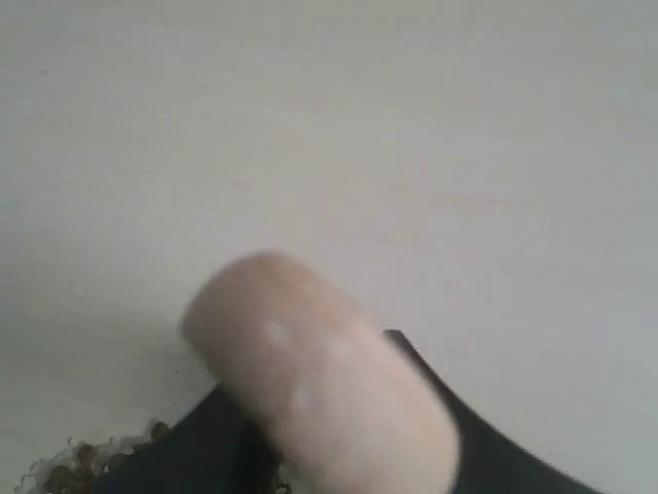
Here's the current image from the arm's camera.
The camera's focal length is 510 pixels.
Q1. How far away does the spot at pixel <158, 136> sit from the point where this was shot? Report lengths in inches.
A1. 11.3in

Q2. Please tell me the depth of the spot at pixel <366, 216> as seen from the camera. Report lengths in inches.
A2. 10.3in

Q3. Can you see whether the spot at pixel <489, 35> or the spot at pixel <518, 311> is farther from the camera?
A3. the spot at pixel <489, 35>

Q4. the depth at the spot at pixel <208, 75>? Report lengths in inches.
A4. 11.8in

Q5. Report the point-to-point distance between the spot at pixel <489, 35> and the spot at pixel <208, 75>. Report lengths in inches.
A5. 6.5in

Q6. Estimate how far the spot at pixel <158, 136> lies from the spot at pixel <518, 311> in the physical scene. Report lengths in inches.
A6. 8.3in

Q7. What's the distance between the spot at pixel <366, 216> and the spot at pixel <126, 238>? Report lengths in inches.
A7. 4.9in

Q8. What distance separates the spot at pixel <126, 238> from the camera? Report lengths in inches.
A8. 10.5in

